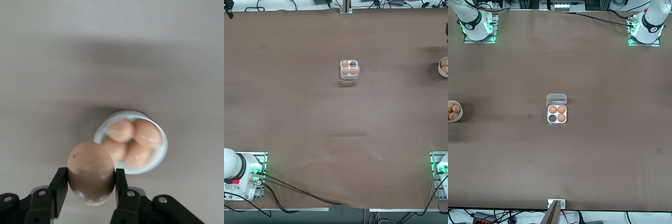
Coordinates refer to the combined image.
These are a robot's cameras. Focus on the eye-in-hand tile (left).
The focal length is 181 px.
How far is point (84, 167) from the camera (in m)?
0.15
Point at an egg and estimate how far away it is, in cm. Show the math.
Position in the image: (91, 172)
Endpoints: (87, 142), (94, 203)
Apparent size = √((94 - 87)² + (203 - 142)²) = 61 px
Actual size ≈ 5.2 cm
Distance = focal length · actual size / apparent size = 181 · 5.2 / 61 = 15.4 cm
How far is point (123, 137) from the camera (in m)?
0.30
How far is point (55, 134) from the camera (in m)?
0.36
